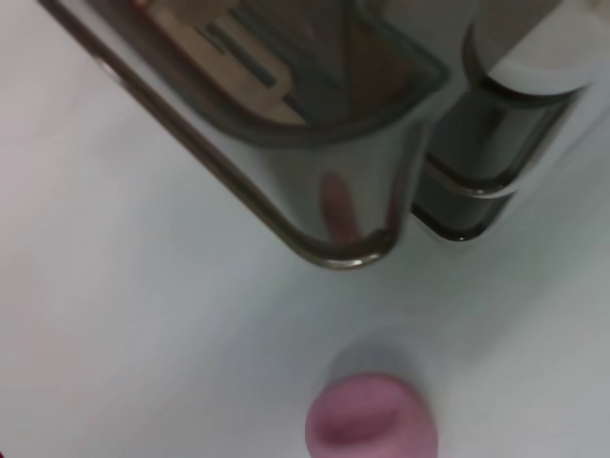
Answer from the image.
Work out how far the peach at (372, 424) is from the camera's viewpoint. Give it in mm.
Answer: approximately 296 mm
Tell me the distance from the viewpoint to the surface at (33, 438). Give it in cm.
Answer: approximately 35.0 cm
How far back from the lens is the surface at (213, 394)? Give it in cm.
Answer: approximately 34.1 cm
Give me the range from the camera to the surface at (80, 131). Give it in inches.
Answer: approximately 14.4 in
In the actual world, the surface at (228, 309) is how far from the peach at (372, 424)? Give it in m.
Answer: approximately 0.104 m
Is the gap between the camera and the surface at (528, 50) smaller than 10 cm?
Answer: no
